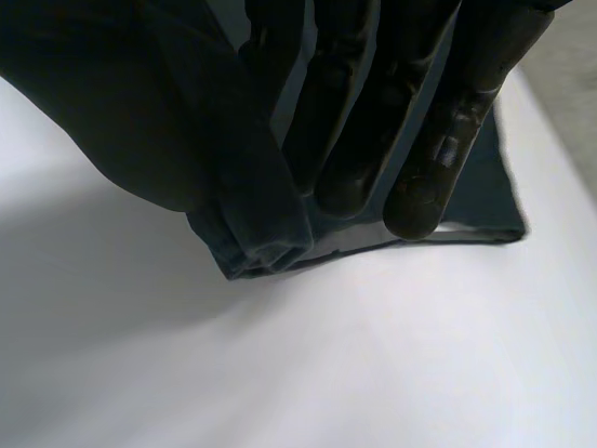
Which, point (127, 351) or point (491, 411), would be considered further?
point (491, 411)

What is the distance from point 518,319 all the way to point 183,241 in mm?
314

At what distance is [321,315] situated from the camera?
231mm

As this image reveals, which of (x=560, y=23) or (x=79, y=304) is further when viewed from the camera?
(x=560, y=23)

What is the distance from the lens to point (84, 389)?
152 millimetres

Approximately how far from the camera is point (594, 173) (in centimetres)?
62.1

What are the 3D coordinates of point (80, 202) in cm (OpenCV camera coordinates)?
(-9.0, -0.9, 17.3)

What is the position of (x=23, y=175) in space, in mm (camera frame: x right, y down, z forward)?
(-109, -19, 163)

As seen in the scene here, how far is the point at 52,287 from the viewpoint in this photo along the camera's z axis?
0.516 ft

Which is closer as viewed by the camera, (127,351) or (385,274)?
(127,351)

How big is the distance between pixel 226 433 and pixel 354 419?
0.075 meters

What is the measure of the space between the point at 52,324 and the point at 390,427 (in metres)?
0.182

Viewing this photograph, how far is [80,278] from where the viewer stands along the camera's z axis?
164mm

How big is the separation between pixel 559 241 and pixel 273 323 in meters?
0.445

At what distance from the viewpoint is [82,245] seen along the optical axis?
16.8 centimetres

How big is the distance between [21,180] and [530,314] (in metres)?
0.408

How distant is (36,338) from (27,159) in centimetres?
7.1

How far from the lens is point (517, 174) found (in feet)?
1.689

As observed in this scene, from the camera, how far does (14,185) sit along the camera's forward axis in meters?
0.161

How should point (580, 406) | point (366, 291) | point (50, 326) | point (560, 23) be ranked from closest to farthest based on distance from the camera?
point (50, 326)
point (366, 291)
point (580, 406)
point (560, 23)

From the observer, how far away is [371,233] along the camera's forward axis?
0.279 m

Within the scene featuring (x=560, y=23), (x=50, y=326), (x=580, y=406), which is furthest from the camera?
(x=560, y=23)

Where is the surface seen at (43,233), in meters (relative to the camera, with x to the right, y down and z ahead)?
(-0.099, 0.004, 0.162)
